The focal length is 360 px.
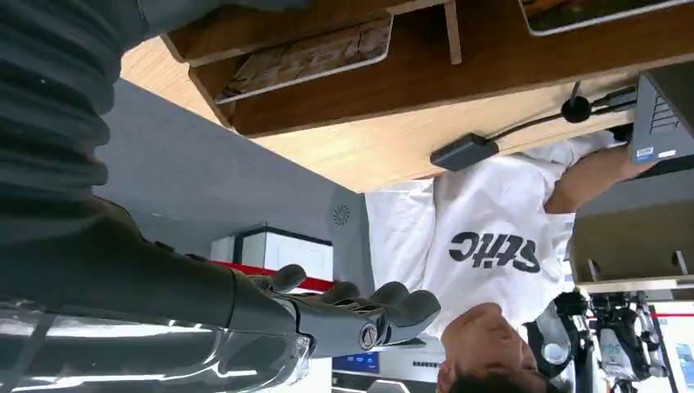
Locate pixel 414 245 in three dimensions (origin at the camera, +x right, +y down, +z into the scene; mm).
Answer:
(130, 90, 688)

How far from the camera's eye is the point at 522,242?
0.74 m

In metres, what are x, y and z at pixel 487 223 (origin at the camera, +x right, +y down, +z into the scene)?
(0.287, 0.051, 0.726)

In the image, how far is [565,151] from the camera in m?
0.70

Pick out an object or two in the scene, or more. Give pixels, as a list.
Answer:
- card [311, 53]

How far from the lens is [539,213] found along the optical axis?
0.77 meters

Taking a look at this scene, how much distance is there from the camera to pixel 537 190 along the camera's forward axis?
2.460 ft

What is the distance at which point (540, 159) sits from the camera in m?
0.72

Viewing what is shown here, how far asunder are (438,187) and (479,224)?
4.47 inches

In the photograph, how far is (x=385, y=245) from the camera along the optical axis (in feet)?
2.28

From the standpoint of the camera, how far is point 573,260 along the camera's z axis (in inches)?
87.25

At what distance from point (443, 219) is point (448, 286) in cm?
13.8

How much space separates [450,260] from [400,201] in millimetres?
166

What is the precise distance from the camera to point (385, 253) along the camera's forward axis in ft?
2.29

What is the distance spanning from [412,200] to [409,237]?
2.85 inches
